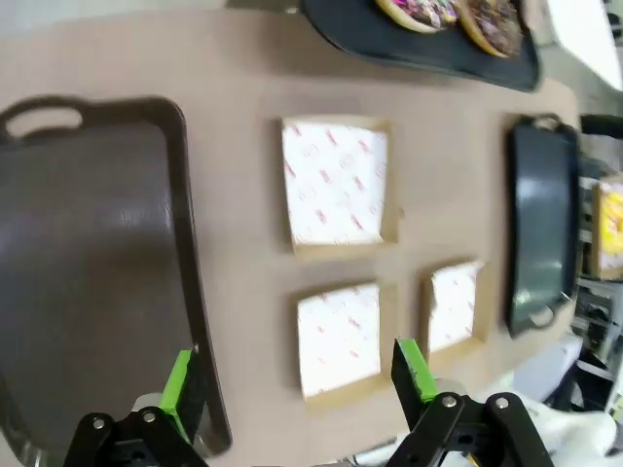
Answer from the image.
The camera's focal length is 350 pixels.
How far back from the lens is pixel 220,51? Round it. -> 32 centimetres
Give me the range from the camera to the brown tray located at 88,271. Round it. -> 30 centimetres
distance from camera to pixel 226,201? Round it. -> 35 centimetres
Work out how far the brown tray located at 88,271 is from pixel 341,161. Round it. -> 30 centimetres
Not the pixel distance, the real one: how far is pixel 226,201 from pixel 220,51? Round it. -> 16 centimetres
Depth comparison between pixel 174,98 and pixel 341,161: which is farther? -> pixel 341,161
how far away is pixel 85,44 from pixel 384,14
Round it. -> 30 centimetres
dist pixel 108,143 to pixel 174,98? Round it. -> 8 centimetres
